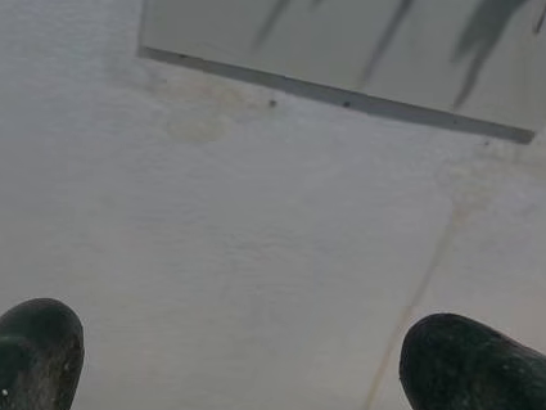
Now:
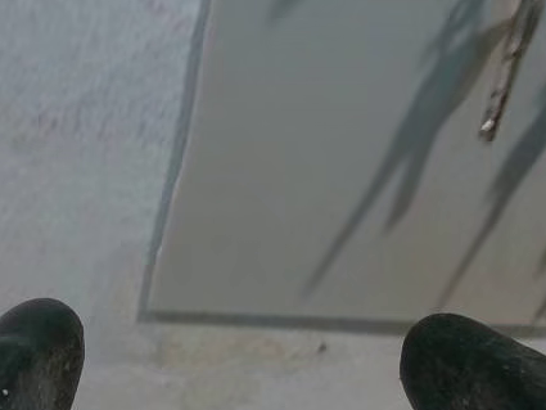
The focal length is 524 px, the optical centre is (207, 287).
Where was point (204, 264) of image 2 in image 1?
[180, 14]
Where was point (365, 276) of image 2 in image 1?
[301, 42]
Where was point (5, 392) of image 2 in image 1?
on the gripper
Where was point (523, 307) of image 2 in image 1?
[443, 93]
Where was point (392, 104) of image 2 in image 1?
out of view
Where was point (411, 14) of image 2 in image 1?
out of view
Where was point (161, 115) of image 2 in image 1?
out of view
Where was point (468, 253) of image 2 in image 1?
[386, 32]
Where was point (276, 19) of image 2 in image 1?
out of view
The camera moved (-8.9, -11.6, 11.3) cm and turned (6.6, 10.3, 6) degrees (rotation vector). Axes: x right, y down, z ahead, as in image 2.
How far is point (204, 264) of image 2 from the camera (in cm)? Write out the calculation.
Match in image 1: (180, 14)
Lens distortion: small
Corrected for the turn = (180, 14) rotated by (-6.6, -10.3, -6) degrees = (63, 89)
Disparity in y = 89 - 264 = -175 px
Pixels from centre = 89 - 287 = -198 px
Depth = (focal length * move down - pixels from centre * move ahead) / disparity = (524 * (-11.6) - (-198) * 11.3) / (-175) = (-6078.4 - (-2237.4)) / (-175) = -3841 / (-175) = 21.9 cm
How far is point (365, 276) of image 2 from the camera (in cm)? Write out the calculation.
Match in image 1: (301, 42)
Lens distortion: small
Corrected for the turn = (301, 42) rotated by (-6.6, -10.3, -6) degrees = (182, 111)
Disparity in x = 182 - 365 = -183 px
Pixels from centre = 182 - 207 = -25 px
Depth = (focal length * move right - pixels from centre * move ahead) / disparity = (524 * (-8.9) - (-25) * 11.3) / (-183) = (-4663.6 - (-282.5)) / (-183) = -4381.1 / (-183) = 23.9 cm
